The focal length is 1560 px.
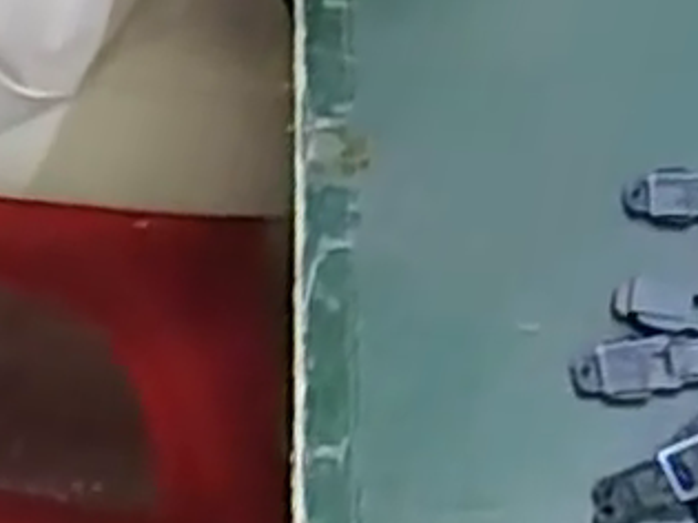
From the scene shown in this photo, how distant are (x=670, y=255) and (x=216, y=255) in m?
0.418

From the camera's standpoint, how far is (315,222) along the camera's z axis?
398mm

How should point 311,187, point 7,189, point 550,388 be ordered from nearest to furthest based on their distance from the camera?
1. point 550,388
2. point 311,187
3. point 7,189

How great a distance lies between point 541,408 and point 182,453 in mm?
539

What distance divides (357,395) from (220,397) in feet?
1.579

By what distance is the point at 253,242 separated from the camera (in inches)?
30.31

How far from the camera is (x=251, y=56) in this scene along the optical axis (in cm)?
67.9

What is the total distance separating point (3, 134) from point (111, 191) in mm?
61

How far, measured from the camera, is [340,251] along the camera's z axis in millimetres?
390

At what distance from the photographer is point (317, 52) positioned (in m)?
0.425

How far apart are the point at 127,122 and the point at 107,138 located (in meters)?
0.015

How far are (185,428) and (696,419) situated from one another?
0.540 m

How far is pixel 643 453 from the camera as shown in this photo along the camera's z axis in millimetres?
350

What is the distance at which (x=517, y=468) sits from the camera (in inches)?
13.90

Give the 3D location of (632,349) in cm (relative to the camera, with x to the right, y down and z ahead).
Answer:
(6.7, 2.1, 36.7)

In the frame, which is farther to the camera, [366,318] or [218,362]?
[218,362]

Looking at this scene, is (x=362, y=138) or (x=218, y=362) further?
(x=218, y=362)

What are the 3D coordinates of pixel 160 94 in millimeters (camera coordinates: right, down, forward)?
(-85, -75, 699)

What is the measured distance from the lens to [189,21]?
66.8 cm

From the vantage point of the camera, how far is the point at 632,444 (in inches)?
13.86

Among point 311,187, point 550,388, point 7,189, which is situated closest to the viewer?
point 550,388

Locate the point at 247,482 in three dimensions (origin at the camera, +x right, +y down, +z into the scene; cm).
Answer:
(-5.8, 12.5, 89.9)
